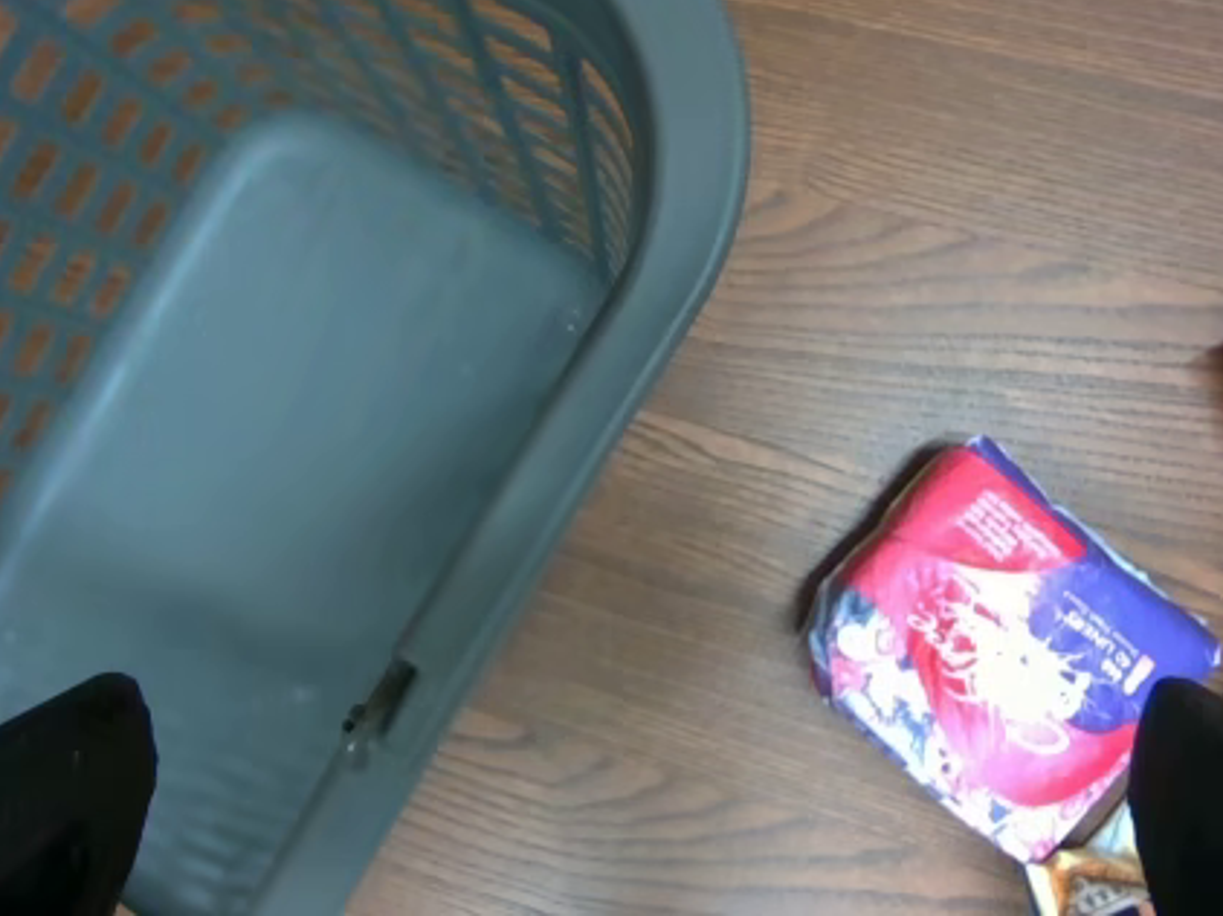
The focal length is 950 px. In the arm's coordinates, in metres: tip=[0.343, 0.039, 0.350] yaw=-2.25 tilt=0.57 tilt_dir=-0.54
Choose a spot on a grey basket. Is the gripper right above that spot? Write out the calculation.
Grey basket: pixel (221, 172)
Going straight down, the gripper lands at: (686, 545)
Error right in the image ≈ -0.227 m
Error up in the image ≈ 0.179 m
Image right, in the arm's axes = (cos(yaw), sin(yaw)) = (cos(-2.25), sin(-2.25)) = (-0.628, -0.778)
Image up, in the arm's axes = (-sin(yaw), cos(yaw)) = (0.778, -0.628)
Move = error right · image right + error up · image up = -0.227 · (-0.628, -0.778) + 0.179 · (0.778, -0.628) = (0.282, 0.064) m
Target = tip + move = (0.343, 0.039) + (0.282, 0.064) = (0.625, 0.103) m
Distance to move = √(0.282² + 0.064²) = 0.289 m
Lined up (within 0.02 m)? 0.289 ≥ 0.02, so no
